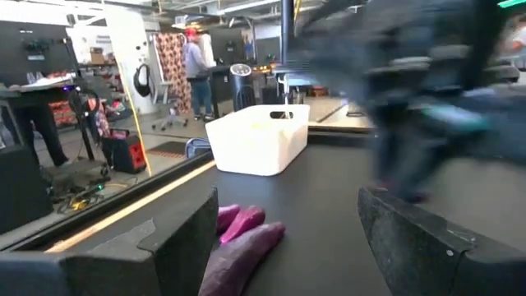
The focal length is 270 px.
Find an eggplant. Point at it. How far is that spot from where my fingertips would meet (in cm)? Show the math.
Where the fingertips would meet: at (290, 197), depth ~ 11.0 cm
Eggplant: at (236, 257), depth ~ 23.6 cm
Ahead = object depth - fingertip depth = 23.6 - 11.0 = 12.6 cm
Right of the fingertips ~ -3.6 cm
Down from the fingertips ~ 7.6 cm
Total distance = sqrt(ahead**2 + right**2 + down**2) = sqrt(12.6**2 + (-3.6)**2 + 7.6**2) = 15.1 cm
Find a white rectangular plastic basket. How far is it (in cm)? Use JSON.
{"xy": [258, 142], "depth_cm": 42.5}
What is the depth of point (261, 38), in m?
3.816
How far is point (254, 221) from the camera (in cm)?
29.9
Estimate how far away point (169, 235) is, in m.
0.065
